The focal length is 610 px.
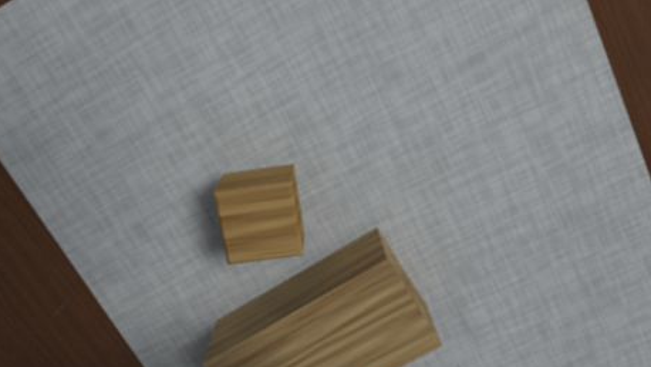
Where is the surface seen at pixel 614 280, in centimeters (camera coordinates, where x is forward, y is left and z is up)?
(26.2, -12.4, -4.2)

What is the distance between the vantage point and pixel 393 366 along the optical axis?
0.23 m

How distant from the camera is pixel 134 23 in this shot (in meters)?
0.23

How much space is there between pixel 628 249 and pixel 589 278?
0.065 feet

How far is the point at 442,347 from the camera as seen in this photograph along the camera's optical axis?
26.9cm

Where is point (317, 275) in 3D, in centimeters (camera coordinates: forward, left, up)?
(24.4, 0.3, -3.7)

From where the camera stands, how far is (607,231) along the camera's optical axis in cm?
25.6

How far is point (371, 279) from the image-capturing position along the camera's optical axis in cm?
22.2

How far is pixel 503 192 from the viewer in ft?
0.82

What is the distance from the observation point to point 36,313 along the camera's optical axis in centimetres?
26.1

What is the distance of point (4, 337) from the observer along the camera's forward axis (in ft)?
0.87

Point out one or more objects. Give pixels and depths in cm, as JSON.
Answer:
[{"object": "block", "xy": [320, 336], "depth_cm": 22.8}, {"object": "cube", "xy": [260, 214], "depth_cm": 22.0}]
